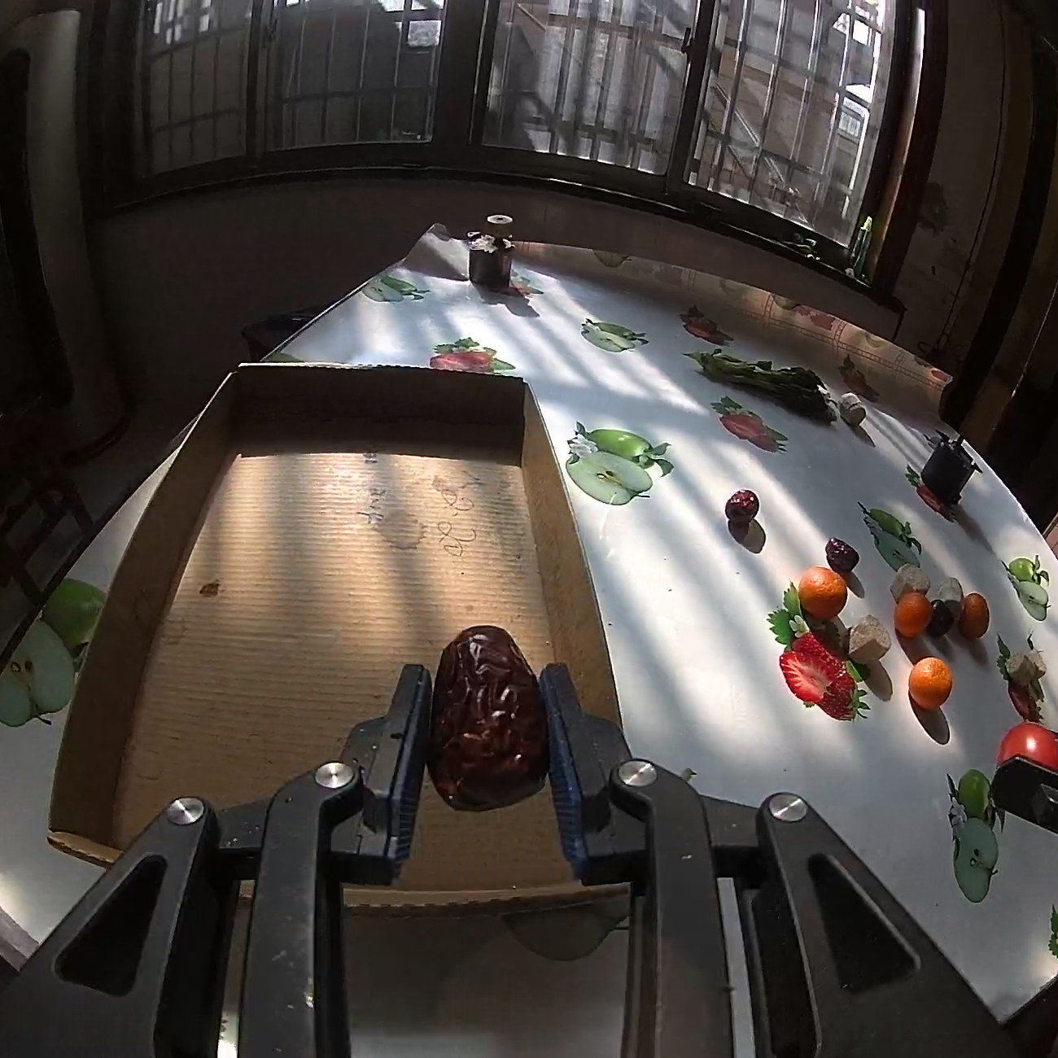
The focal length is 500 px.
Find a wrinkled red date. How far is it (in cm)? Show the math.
Position in the image: (490, 721)
Edge pixels: (431, 718), (544, 718)
Size in the image = 544 - 431 = 113 px
Real size: about 2.4 cm
Depth = focal length * real size / size in the image = 500 * 2.4 / 113 = 10.6 cm
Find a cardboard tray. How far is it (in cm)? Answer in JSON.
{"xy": [332, 519], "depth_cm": 26.5}
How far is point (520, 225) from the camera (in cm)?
110.4
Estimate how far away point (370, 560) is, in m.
0.25
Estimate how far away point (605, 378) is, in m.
0.43
